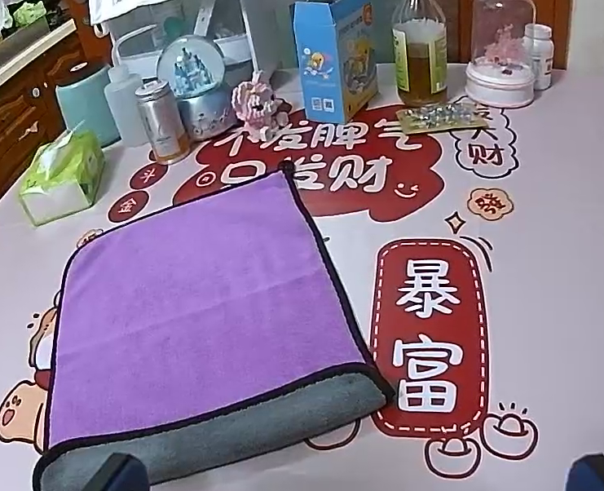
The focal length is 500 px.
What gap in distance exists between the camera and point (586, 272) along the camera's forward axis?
0.42 meters

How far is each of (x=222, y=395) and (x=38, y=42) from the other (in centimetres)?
187.0

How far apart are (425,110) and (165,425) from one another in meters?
0.53

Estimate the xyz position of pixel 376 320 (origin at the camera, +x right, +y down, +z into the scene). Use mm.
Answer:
(63, 64, 420)

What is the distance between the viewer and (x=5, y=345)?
0.48 meters

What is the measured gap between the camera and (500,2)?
1.940ft

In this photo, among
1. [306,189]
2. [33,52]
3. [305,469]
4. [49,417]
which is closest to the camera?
[305,469]

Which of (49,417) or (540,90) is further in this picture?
(540,90)

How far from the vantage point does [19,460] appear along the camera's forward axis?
370 mm

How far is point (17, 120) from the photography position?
158.5 cm

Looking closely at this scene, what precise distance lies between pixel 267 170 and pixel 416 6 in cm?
29.9

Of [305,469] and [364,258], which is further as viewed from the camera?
[364,258]

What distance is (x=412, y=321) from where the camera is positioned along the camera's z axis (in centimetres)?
41.3

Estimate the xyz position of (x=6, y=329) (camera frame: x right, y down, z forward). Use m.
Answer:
(-0.346, 0.084, 0.501)

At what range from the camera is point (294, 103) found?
2.528 feet

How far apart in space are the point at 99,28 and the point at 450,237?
67.3 cm

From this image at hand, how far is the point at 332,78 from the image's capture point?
0.64 metres

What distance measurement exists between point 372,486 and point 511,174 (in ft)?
1.31

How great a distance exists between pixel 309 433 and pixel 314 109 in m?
0.48

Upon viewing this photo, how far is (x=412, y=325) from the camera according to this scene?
1.343 ft

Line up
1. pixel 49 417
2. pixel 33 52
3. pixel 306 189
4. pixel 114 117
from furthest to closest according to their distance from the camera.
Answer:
pixel 33 52 > pixel 114 117 > pixel 306 189 > pixel 49 417

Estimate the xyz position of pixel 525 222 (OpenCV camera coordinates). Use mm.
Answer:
(230, -29, 482)
